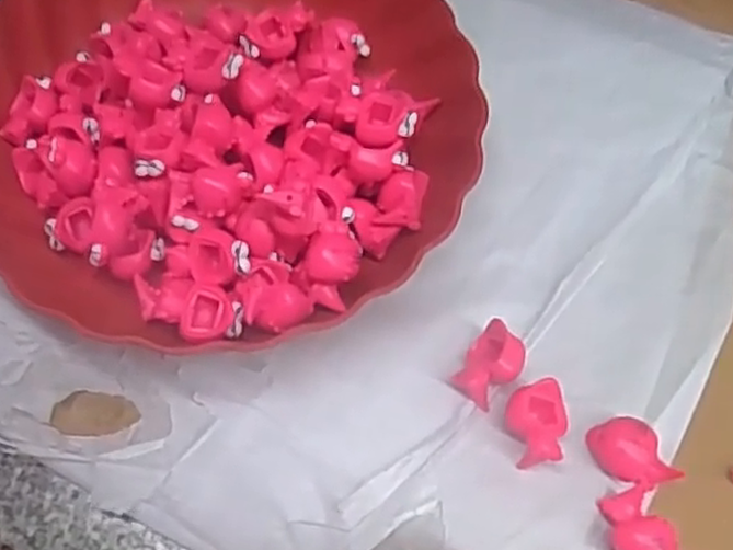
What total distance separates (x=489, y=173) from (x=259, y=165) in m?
0.123

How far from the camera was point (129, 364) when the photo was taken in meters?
0.343

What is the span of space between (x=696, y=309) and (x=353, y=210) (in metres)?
0.162

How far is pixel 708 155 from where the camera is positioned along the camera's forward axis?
42.0 centimetres

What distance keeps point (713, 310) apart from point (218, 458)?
0.766 ft

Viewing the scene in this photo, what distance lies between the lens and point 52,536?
31.8 centimetres

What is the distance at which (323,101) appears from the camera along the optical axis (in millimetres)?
375

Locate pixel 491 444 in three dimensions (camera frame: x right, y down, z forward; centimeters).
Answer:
(5.1, 7.2, 34.4)

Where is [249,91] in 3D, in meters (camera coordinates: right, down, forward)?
(-0.058, -0.087, 0.375)

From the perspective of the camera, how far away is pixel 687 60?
43.6 cm

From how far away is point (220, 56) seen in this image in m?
0.361

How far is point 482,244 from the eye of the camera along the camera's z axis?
0.392m

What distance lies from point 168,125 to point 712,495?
0.930ft

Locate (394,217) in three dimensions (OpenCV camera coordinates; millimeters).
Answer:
(10, -26, 363)

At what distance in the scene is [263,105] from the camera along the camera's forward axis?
38.0 centimetres

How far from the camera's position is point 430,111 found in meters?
0.401
